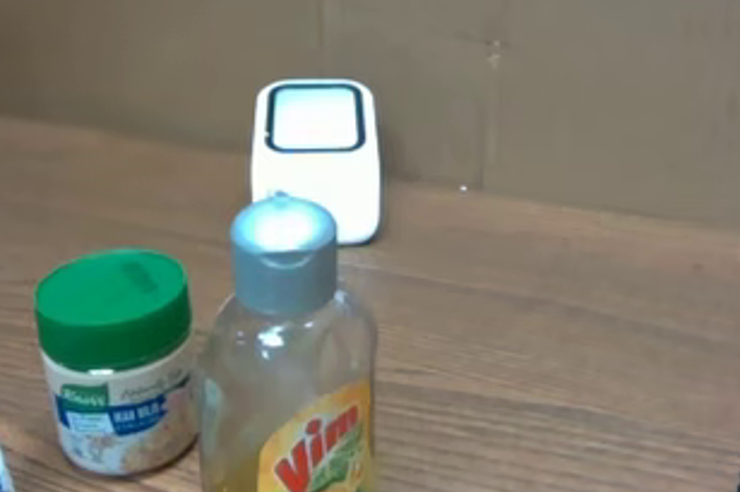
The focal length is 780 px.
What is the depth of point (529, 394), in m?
0.409
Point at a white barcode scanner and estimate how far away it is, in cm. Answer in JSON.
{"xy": [313, 123], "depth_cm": 57.6}
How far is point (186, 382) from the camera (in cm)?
35.2
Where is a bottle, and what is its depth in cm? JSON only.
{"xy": [287, 366], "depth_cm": 22.8}
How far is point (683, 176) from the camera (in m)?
0.584
